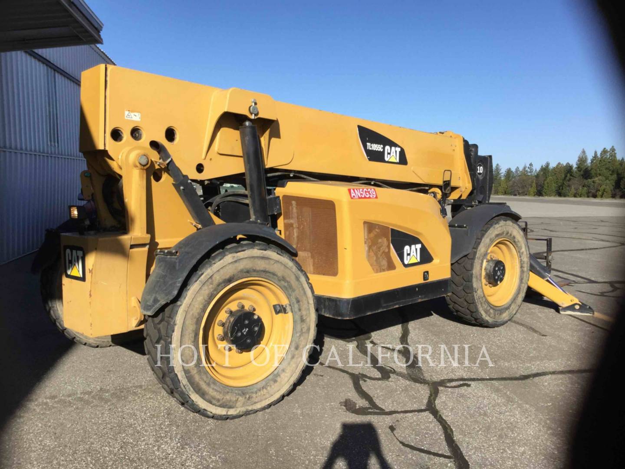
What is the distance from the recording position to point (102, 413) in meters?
3.29

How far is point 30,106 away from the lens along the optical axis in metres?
9.88

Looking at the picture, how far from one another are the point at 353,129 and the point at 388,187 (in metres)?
0.70

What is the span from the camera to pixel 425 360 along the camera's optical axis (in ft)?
14.5

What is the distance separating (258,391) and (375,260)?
1.52 metres

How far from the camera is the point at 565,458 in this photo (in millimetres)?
2873

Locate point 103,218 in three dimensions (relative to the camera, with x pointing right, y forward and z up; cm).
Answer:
(-169, 373, 13)

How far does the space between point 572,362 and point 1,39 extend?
8812 millimetres

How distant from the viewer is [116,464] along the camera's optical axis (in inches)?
105

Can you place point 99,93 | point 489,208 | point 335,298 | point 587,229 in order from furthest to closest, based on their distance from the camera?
point 587,229
point 489,208
point 335,298
point 99,93

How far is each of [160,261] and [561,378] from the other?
3.51 meters

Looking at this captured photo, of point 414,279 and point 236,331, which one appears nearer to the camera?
point 236,331

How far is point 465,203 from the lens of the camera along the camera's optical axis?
6270mm

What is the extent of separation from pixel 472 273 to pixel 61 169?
34.0 ft

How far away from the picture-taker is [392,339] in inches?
198

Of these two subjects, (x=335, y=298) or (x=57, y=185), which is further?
(x=57, y=185)

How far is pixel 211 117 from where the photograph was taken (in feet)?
12.1

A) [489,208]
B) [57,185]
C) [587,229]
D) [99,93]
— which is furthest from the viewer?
[587,229]

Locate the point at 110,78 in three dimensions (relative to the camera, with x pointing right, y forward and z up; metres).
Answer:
(-1.41, 3.21, 1.09)

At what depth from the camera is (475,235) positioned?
5.18m

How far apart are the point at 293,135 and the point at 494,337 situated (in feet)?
10.3

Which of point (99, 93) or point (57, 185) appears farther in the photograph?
point (57, 185)

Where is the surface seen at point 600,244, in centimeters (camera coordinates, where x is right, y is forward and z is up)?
(866, 1385, -29)
